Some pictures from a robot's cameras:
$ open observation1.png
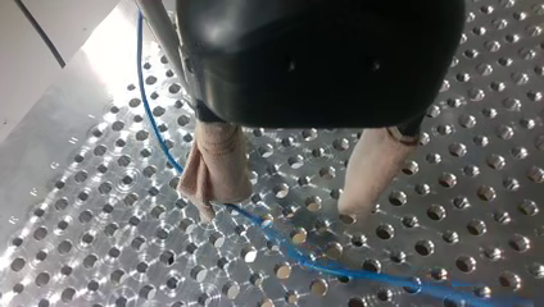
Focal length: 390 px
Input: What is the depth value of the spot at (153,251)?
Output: approx. 8.5 inches
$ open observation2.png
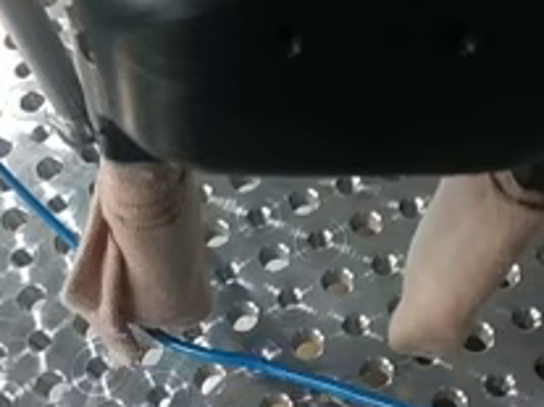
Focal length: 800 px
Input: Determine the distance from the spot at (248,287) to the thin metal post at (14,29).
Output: approx. 3.7 inches
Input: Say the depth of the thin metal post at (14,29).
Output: approx. 8.7 inches
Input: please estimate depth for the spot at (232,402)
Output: approx. 8.3 inches
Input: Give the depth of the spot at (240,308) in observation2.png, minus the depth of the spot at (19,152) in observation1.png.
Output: -1.4 inches
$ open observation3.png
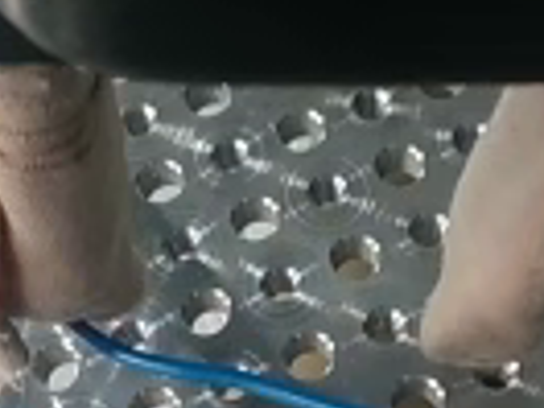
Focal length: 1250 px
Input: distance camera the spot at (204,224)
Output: approx. 9.0 inches
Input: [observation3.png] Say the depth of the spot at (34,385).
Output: approx. 8.6 inches
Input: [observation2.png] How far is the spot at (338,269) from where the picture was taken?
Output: approx. 8.9 inches
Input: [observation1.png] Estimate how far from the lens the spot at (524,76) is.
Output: approx. 9.2 inches
